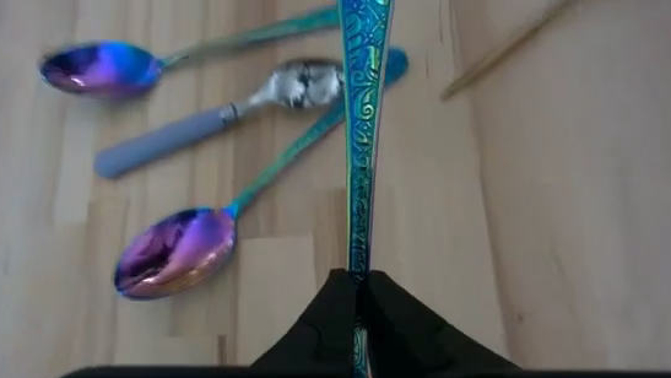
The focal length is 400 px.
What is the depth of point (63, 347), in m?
0.220
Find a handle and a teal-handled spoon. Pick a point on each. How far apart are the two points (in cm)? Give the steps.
Handle: pixel (158, 142), depth ≈ 23.8 cm
Teal-handled spoon: pixel (183, 247), depth ≈ 20.1 cm
Difference across the image ≈ 6.7 cm
Depth difference = 23.8 − 20.1 = 3.7 cm
Distance = √(difference across the image² + depth difference²) = √(6.7² + 3.7²) = 7.7 cm
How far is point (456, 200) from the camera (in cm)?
21.4
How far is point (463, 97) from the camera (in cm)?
22.8
